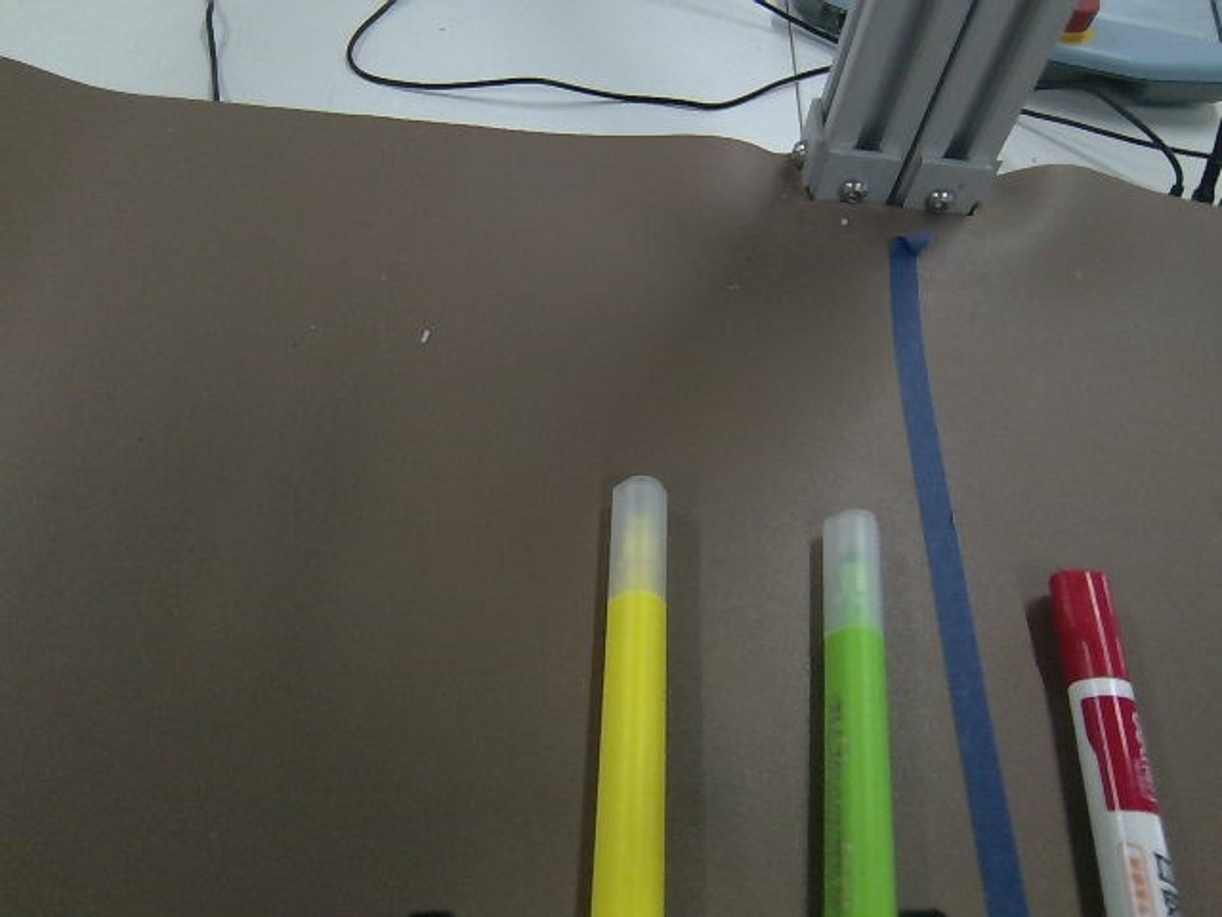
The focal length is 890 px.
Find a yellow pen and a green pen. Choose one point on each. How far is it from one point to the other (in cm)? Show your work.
Yellow pen: at (631, 822), depth ≈ 20.1 cm
Green pen: at (860, 839), depth ≈ 20.2 cm
Difference across the image ≈ 5.2 cm
Depth difference = 20.2 - 20.1 = 0.1 cm
Straight-line distance = √(difference across the image² + depth difference²) = √(5.2² + 0.1²) = 5.2 cm
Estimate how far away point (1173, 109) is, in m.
0.58
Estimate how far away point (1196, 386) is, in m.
0.30
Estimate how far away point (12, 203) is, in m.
0.31
